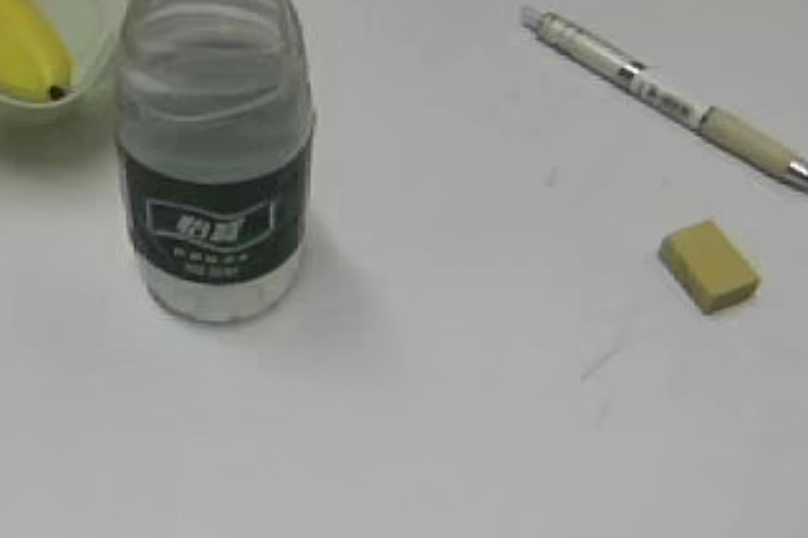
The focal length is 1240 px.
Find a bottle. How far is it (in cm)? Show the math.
Position in the image: (215, 102)
Edges: (119, 93), (309, 93)
Size in pixels = 309 − 119 = 190 px
True size ≈ 5.8 cm
Distance = focal length × true size / size in pixels = 1240 × 5.8 / 190 = 37.9 cm
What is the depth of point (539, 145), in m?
0.50
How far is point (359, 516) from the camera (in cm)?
41.3
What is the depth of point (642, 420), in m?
0.43
